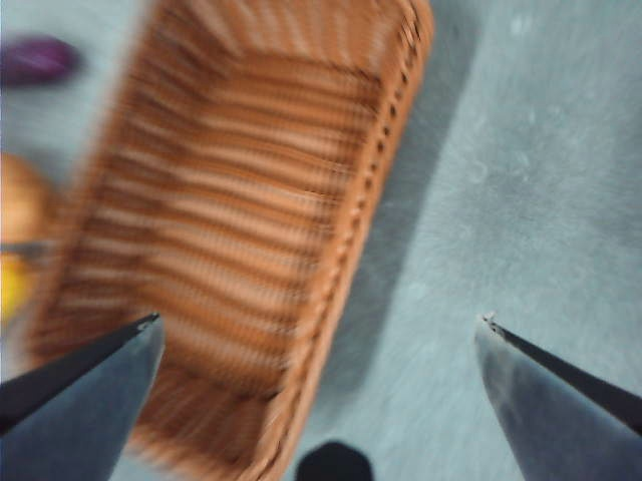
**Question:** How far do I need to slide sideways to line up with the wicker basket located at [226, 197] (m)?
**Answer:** Around 0.072m to the left.

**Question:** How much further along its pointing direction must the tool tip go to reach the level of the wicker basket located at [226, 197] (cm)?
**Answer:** It's 19.4cm.

